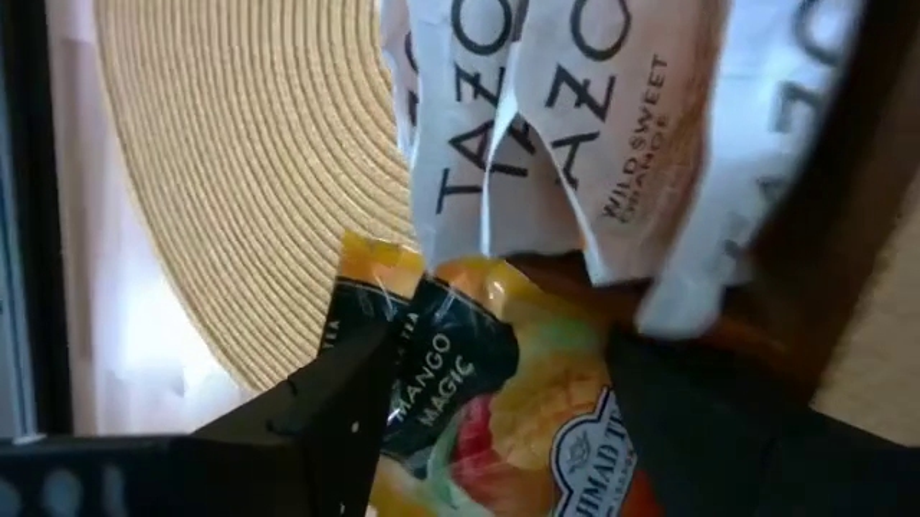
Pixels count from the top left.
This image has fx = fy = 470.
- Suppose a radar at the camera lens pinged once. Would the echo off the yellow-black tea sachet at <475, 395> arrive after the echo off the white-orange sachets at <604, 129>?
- yes
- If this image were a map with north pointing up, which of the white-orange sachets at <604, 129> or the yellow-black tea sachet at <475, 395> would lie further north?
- the white-orange sachets
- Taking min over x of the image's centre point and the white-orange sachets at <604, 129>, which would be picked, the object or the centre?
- the centre
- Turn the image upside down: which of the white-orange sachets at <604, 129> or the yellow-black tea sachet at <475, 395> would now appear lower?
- the white-orange sachets
